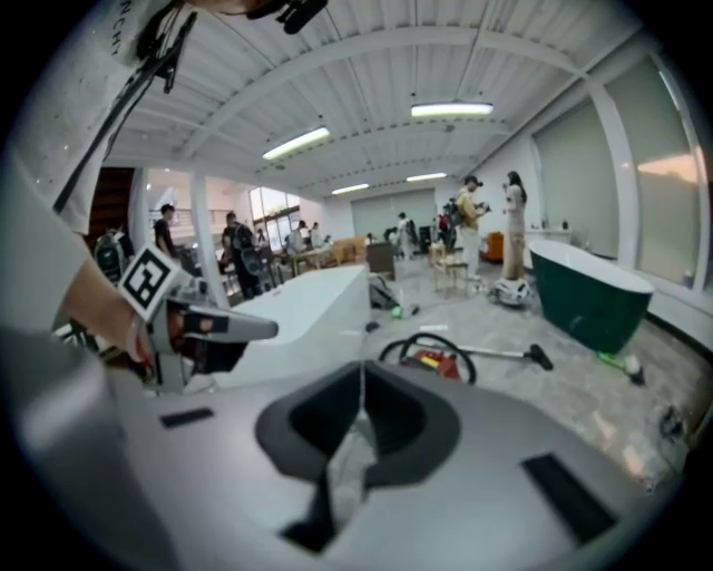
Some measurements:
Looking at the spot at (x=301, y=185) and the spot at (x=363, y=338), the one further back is the spot at (x=301, y=185).
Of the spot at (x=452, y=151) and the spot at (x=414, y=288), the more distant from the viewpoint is the spot at (x=452, y=151).
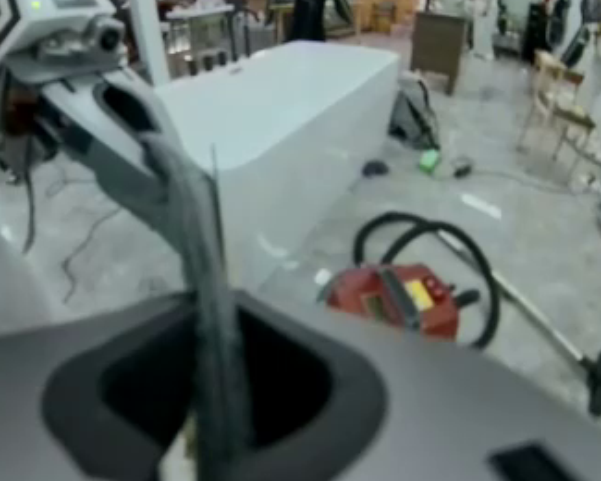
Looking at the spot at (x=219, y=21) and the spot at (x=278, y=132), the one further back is the spot at (x=219, y=21).
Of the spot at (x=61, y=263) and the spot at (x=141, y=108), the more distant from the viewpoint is the spot at (x=61, y=263).
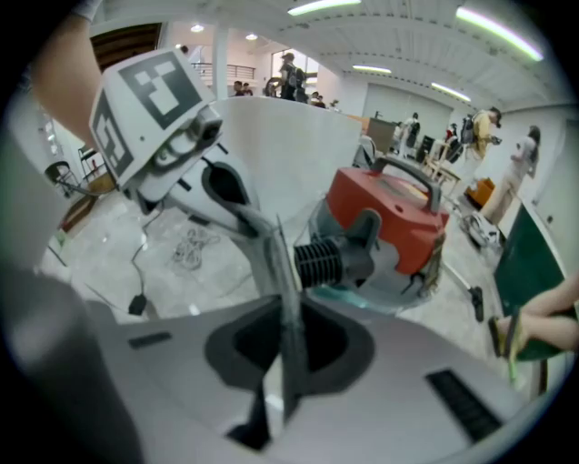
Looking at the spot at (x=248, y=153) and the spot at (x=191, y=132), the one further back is the spot at (x=248, y=153).
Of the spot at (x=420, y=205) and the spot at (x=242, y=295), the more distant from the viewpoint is the spot at (x=242, y=295).
